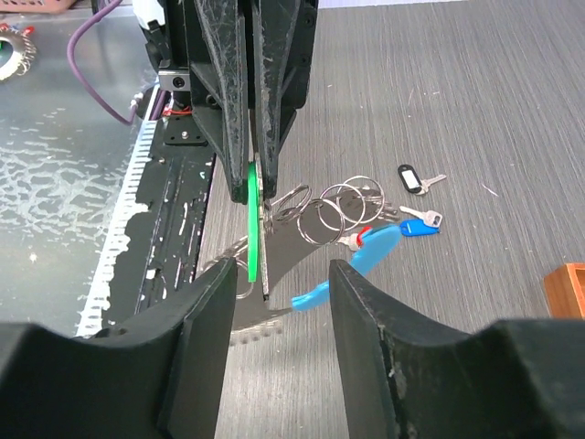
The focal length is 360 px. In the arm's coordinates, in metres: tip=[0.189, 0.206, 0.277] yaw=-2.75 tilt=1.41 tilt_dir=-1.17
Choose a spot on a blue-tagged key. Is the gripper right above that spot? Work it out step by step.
Blue-tagged key: at (419, 226)
Going straight down, the gripper lands at: (295, 369)
Offset right in the image: about 0.154 m
Offset up in the image: about 0.163 m
Image right, in the arm's axes = (cos(yaw), sin(yaw)) = (cos(-2.75), sin(-2.75)) = (-0.924, -0.382)
Image up, in the arm's axes = (-sin(yaw), cos(yaw)) = (0.382, -0.924)
Move = offset right * image right + offset up * image up = 0.154 * (-0.924, -0.382) + 0.163 * (0.382, -0.924) = (-0.080, -0.209) m
New position = tip + move = (0.189, 0.206) + (-0.080, -0.209) = (0.109, -0.003) m
Distance to move = sqrt((-0.080)^2 + (-0.209)^2) = 0.224 m
Lined up (within 0.02 m)? 0.224 >= 0.02, so no
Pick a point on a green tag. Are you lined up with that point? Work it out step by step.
Green tag: at (251, 224)
Going straight down, the gripper lands at: (295, 369)
Offset right in the image: about -0.009 m
Offset up in the image: about 0.000 m
Image right, in the arm's axes = (cos(yaw), sin(yaw)) = (cos(-2.75), sin(-2.75)) = (-0.924, -0.382)
Image up, in the arm's axes = (-sin(yaw), cos(yaw)) = (0.382, -0.924)
Move = offset right * image right + offset up * image up = -0.009 * (-0.924, -0.382) + 0.000 * (0.382, -0.924) = (0.008, 0.003) m
New position = tip + move = (0.189, 0.206) + (0.008, 0.003) = (0.197, 0.209) m
Distance to move = sqrt(0.008^2 + 0.003^2) = 0.009 m
Lined up (within 0.02 m)? 0.009 < 0.02, so yes
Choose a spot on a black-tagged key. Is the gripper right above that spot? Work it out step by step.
Black-tagged key: at (411, 179)
Going straight down, the gripper lands at: (295, 369)
Offset right in the image: about 0.157 m
Offset up in the image: about 0.233 m
Image right, in the arm's axes = (cos(yaw), sin(yaw)) = (cos(-2.75), sin(-2.75)) = (-0.924, -0.382)
Image up, in the arm's axes = (-sin(yaw), cos(yaw)) = (0.382, -0.924)
Move = offset right * image right + offset up * image up = 0.157 * (-0.924, -0.382) + 0.233 * (0.382, -0.924) = (-0.056, -0.275) m
New position = tip + move = (0.189, 0.206) + (-0.056, -0.275) = (0.133, -0.069) m
Distance to move = sqrt((-0.056)^2 + (-0.275)^2) = 0.281 m
Lined up (within 0.02 m)? 0.281 >= 0.02, so no
